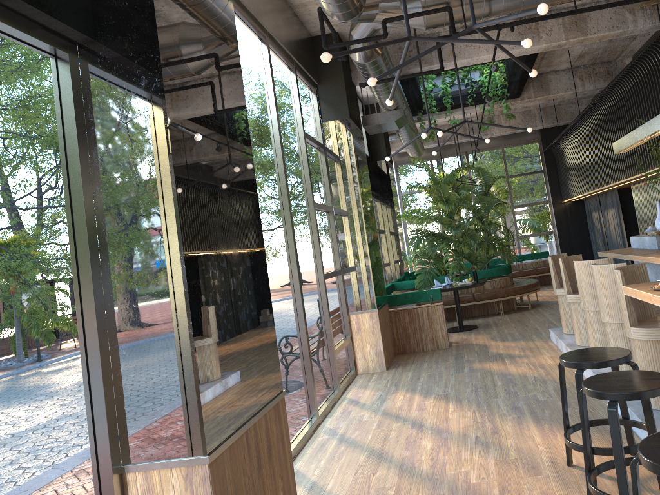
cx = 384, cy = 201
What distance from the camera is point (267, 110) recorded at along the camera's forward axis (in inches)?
214

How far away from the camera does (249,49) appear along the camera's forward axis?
5.19 meters

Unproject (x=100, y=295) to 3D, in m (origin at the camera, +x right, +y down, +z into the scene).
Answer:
(-1.21, 0.40, 2.43)

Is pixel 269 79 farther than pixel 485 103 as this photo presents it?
No

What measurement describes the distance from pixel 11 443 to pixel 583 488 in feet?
9.38

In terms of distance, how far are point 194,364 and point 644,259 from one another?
483cm

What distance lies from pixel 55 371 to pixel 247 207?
1330 millimetres

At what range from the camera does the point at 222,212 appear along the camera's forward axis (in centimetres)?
290

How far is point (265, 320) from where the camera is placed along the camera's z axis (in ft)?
10.7

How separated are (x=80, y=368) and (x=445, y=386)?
4.31 meters

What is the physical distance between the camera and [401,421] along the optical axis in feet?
16.4

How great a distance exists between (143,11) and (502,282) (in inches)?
371

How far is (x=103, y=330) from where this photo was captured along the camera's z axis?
2.42 meters

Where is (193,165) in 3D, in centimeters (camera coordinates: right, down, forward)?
(-89, -17, 265)

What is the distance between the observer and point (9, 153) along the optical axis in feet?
6.99

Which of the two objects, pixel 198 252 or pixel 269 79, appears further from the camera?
pixel 269 79

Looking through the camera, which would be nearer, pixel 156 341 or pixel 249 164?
pixel 156 341

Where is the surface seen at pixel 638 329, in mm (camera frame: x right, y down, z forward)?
(1753, 879, 3950)

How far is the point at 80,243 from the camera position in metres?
2.42

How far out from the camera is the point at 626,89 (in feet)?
28.0

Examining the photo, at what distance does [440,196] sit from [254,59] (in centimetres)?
702

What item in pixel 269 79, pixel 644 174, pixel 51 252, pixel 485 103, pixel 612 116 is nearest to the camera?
pixel 51 252

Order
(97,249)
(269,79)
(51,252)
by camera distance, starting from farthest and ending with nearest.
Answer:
(269,79) → (97,249) → (51,252)
